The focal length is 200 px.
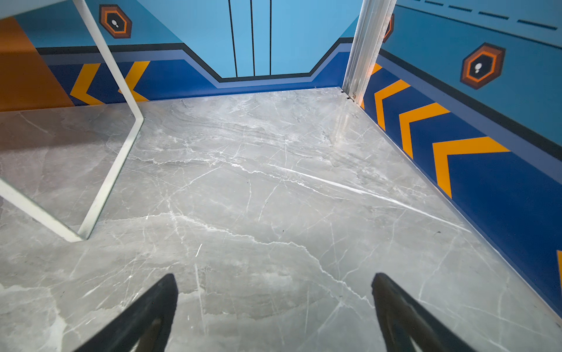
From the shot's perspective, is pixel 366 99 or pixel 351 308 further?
pixel 366 99

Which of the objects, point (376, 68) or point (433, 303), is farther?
point (376, 68)

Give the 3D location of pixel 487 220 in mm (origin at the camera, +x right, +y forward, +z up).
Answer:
(273, 251, -61)

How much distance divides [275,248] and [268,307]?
46 mm

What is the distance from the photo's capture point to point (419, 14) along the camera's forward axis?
30.7cm

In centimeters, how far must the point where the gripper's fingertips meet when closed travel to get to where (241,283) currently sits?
8.9

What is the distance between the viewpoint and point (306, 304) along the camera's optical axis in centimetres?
16.0

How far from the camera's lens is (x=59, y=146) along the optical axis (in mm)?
280

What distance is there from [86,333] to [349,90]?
52.3 cm

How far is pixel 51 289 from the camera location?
162 millimetres

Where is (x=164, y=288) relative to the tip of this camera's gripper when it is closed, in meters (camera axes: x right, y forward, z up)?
(-0.046, -0.010, 0.003)

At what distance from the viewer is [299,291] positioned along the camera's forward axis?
6.53 inches

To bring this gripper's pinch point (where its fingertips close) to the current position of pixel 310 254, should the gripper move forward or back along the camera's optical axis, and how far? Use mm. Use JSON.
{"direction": "forward", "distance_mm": 92}

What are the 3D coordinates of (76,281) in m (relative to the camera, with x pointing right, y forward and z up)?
(-0.166, 0.166, -0.089)

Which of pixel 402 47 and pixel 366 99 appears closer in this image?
pixel 402 47

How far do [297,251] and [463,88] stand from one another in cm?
29.4

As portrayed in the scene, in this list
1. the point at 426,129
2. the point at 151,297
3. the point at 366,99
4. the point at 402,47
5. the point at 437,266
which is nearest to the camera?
the point at 151,297

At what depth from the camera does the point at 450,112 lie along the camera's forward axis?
278 millimetres

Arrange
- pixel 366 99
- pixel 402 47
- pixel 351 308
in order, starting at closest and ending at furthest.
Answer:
pixel 351 308, pixel 402 47, pixel 366 99

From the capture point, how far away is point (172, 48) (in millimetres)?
364

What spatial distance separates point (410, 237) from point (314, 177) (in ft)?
0.38

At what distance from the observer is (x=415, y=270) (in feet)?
0.59

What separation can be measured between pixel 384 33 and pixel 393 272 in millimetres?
398

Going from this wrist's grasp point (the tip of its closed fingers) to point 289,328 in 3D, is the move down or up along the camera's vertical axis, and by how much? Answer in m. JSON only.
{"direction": "down", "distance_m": 0.062}

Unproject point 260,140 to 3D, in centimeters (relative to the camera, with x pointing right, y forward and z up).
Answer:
(-2.0, 30.1, 4.2)

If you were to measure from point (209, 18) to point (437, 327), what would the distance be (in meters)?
0.44

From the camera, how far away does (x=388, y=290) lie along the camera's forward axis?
8.1cm
